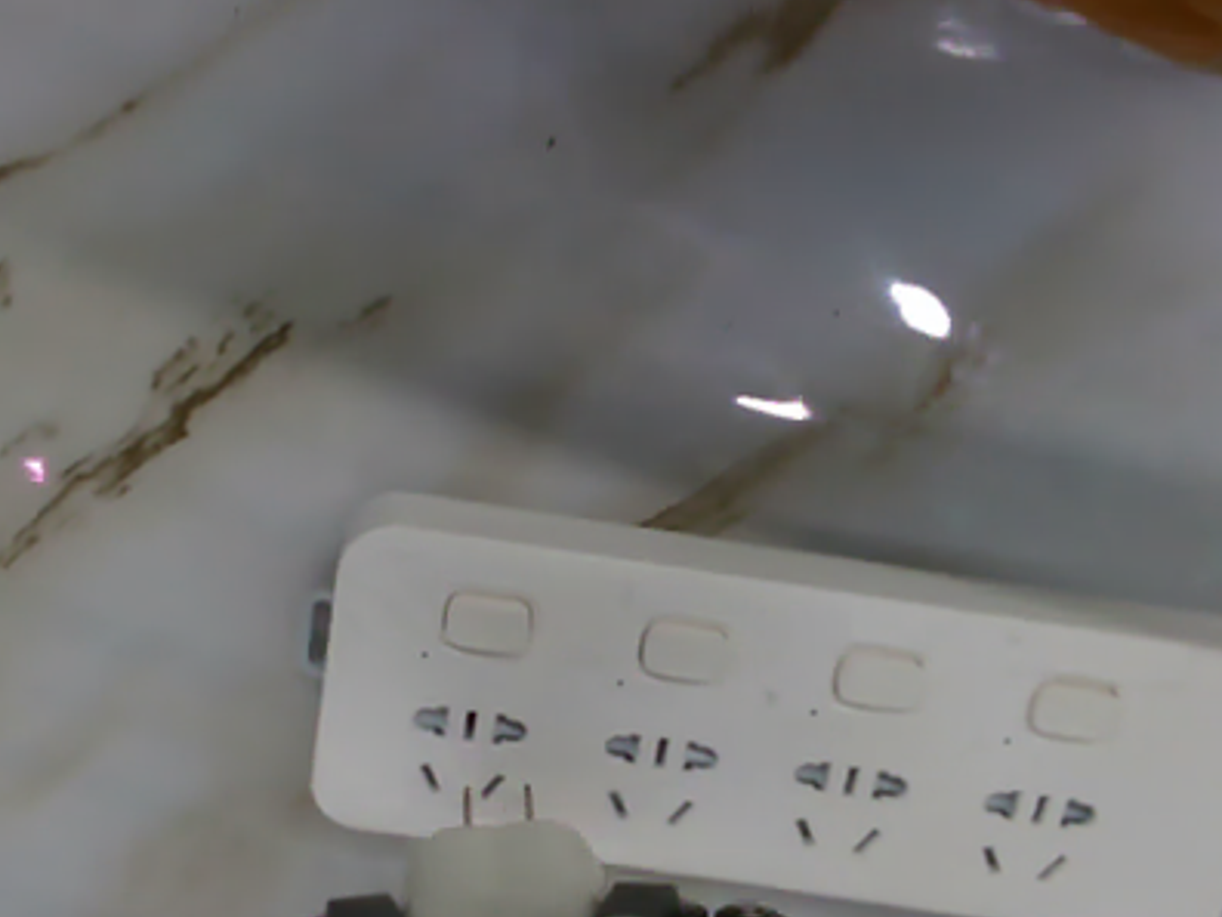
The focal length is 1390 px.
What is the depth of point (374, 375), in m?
0.304
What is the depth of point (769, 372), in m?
0.303
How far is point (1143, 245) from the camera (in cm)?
29.3
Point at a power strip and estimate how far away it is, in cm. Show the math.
Location: (797, 720)
Edges: (784, 886), (831, 559)
Size in pixels = √((831 − 784)² + (886 − 559)²) = 330 px
Real size ≈ 7.6 cm
Distance = focal length × real size ÷ size in pixels = 1390 × 7.6 ÷ 330 = 32.0 cm
